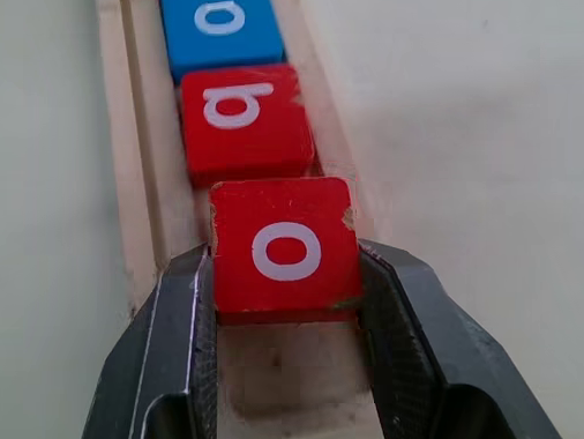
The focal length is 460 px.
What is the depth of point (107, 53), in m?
0.13
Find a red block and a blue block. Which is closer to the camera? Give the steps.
Red block: pixel (284, 243), depth ≈ 9.5 cm
Blue block: pixel (219, 20), depth ≈ 12.9 cm
Compare the depths: 9.5 < 12.9
Closer: red block
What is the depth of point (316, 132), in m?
0.12
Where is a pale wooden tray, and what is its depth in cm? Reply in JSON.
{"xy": [292, 380], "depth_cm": 9.9}
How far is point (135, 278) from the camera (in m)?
0.11
